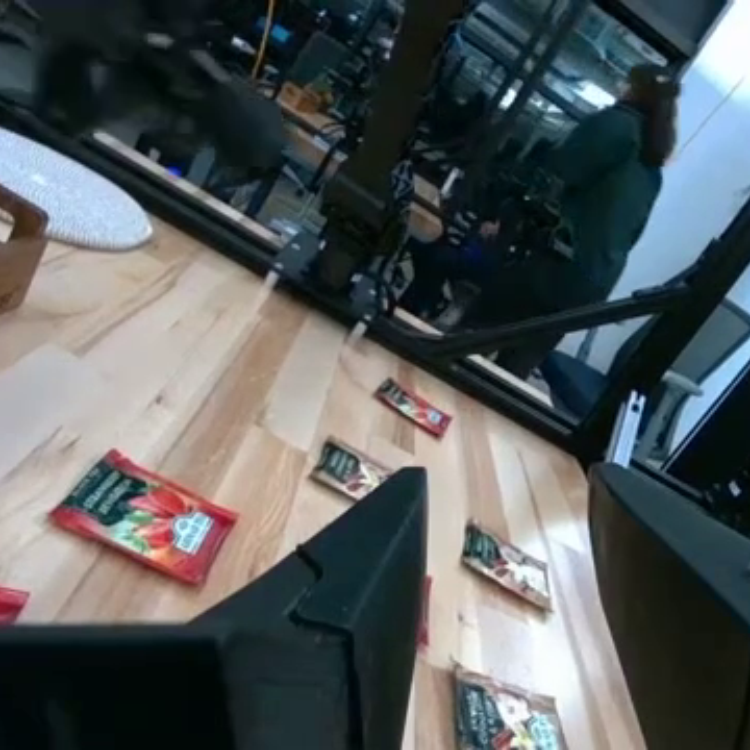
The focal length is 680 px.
[request] How much does the red sachet at [126, 507] measure along its longest side?
a: 11 cm b: 16 cm c: 7 cm d: 5 cm
[reply] c
